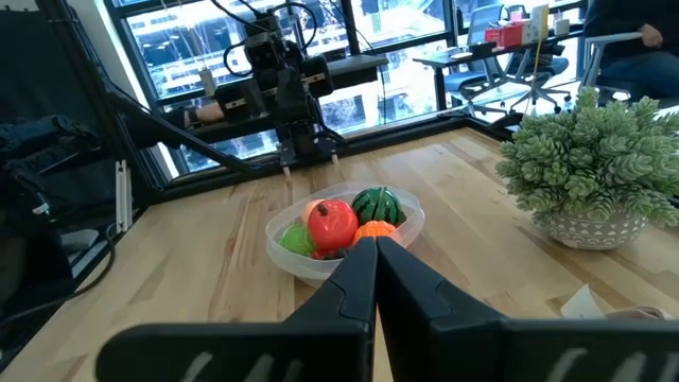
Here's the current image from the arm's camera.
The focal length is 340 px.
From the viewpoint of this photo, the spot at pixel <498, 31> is 2426 millimetres away.
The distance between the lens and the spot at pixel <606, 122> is 292 millimetres.
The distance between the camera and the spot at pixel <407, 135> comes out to 779 millimetres.
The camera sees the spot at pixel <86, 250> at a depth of 595 millimetres.
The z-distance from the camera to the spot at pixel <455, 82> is 3386 millimetres.
